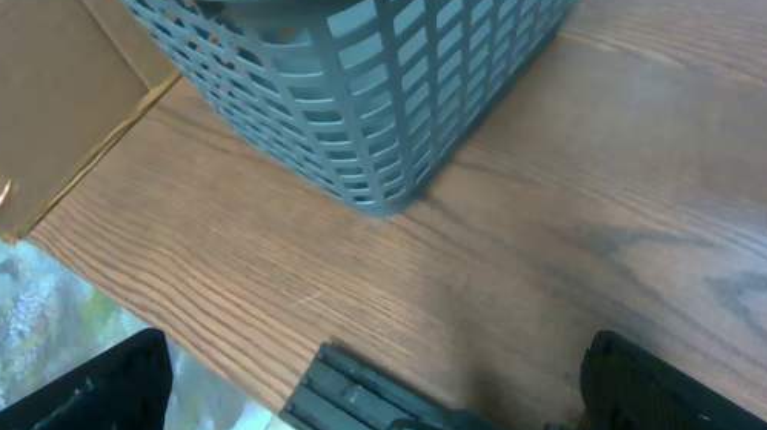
Quick one: gripper-relative move to the basket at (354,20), all three components? Use a full sentence.
Answer:
In the tool frame, the basket is offset from the fingertips by 0.3 inches left, 1.4 inches up and 7.0 inches forward.
